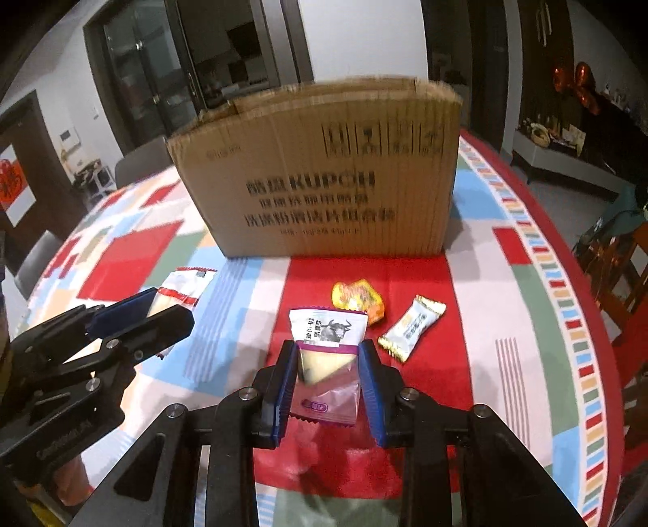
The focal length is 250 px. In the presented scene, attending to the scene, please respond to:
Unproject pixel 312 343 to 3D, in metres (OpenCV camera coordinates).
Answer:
(-0.007, 0.032, 0.121)

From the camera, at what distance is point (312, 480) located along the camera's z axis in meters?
0.12

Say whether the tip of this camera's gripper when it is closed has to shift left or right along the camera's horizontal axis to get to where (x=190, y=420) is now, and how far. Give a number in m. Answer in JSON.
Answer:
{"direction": "left", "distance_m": 0.047}

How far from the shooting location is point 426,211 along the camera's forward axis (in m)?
0.18

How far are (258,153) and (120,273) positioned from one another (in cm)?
33.7

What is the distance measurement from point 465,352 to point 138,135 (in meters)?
2.23

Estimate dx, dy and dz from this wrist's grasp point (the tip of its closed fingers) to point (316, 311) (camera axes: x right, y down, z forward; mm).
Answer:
(-7, -19, 3)

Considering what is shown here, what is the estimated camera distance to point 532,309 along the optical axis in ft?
0.56

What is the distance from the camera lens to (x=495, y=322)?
17.1cm

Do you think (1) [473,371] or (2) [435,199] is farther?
(2) [435,199]

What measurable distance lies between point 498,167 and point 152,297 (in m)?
0.50

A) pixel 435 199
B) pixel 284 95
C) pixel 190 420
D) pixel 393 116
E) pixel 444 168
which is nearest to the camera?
pixel 190 420

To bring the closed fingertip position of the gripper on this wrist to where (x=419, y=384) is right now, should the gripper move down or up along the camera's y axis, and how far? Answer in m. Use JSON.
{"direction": "down", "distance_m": 0.037}

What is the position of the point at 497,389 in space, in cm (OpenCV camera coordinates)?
(12.4, 8.0, 13.8)

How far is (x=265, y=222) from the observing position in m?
0.22

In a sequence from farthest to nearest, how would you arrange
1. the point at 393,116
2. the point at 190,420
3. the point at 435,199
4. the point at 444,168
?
the point at 435,199 > the point at 444,168 > the point at 393,116 > the point at 190,420

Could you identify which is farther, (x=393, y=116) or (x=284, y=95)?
(x=284, y=95)

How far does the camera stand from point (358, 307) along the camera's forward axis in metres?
0.19

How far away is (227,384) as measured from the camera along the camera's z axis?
17.6cm

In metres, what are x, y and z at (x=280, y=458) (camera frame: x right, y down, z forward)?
(-0.032, 0.121, 0.135)

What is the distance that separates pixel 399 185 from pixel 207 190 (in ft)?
0.53

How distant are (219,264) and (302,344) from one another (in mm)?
192

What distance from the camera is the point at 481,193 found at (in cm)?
28.6

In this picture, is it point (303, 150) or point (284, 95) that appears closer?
point (303, 150)

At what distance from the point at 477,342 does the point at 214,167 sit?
250 mm

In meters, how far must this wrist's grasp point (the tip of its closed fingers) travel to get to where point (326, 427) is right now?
0.07

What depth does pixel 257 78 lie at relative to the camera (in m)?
2.57
